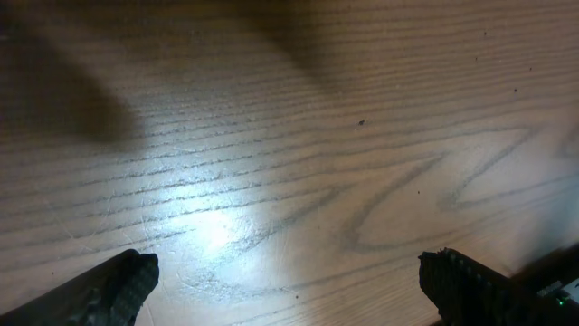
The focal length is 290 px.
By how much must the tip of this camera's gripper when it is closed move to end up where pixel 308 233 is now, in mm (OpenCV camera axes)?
(12, 11, 91)

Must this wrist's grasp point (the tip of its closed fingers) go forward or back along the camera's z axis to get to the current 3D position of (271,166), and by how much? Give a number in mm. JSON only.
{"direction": "forward", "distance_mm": 62}

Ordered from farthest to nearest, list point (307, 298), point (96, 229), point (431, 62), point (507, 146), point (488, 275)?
point (507, 146)
point (307, 298)
point (431, 62)
point (96, 229)
point (488, 275)

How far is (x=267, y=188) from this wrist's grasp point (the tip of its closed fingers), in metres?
0.07

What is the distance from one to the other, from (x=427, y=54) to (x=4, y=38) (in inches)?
7.55

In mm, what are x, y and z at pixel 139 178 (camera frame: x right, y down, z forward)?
(-69, 7, 133)

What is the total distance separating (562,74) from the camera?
232 millimetres

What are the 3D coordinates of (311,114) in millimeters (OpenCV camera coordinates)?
(10, -26, 156)

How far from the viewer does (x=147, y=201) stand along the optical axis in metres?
0.14

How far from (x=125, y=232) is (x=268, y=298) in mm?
102

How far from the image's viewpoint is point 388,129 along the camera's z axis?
7.12 inches

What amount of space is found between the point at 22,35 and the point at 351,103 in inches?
5.54

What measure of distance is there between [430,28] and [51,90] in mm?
184

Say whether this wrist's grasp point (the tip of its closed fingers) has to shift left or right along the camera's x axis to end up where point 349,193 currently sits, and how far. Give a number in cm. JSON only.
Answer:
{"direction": "right", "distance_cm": 3.8}

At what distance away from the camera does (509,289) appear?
6.6cm

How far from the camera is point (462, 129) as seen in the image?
20.9cm

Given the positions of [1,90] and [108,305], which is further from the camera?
[1,90]

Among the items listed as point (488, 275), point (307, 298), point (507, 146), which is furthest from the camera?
point (507, 146)

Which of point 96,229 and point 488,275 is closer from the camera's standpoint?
point 488,275

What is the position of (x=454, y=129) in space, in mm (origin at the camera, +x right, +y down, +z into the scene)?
(114, -24, 205)

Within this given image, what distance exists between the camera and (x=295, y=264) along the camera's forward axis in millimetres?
192

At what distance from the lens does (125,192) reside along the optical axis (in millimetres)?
132

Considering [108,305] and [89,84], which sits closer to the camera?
[108,305]

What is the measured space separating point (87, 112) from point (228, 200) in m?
0.07

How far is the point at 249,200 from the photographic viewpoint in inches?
6.31

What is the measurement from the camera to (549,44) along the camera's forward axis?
21.2 centimetres

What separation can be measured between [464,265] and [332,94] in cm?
10.3
